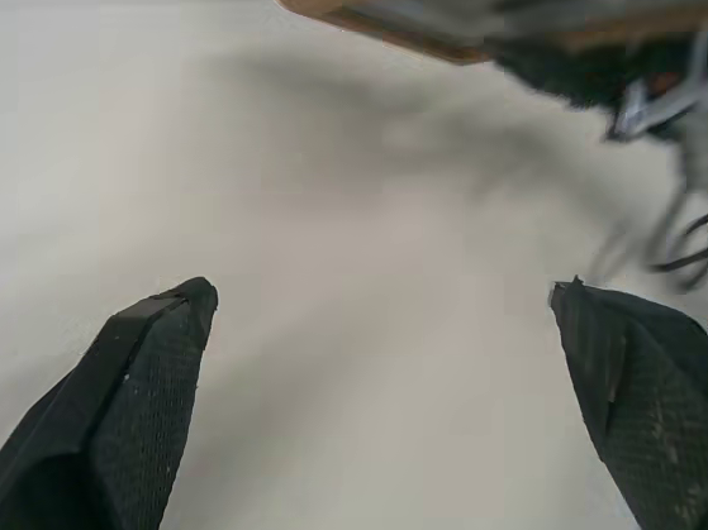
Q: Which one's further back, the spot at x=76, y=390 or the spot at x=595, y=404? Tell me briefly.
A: Farther: the spot at x=595, y=404
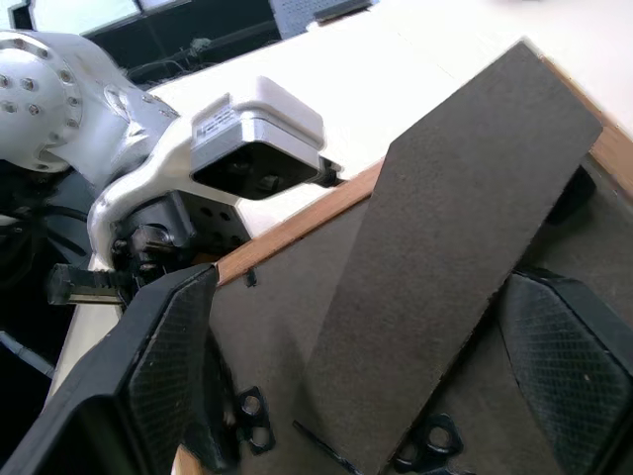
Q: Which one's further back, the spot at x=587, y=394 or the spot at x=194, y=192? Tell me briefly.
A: Farther: the spot at x=194, y=192
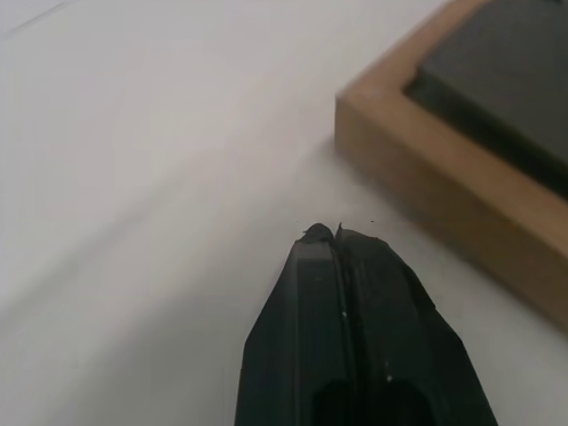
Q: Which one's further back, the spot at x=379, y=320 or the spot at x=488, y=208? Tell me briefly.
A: Farther: the spot at x=488, y=208
